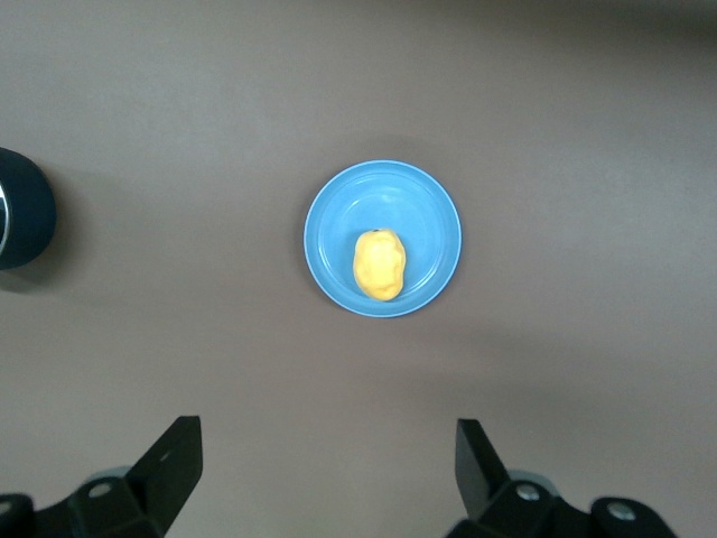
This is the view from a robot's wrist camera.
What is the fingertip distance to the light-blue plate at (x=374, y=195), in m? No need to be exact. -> ~0.42 m
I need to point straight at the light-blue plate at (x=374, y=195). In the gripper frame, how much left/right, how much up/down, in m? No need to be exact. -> right 0.03 m, up 0.11 m
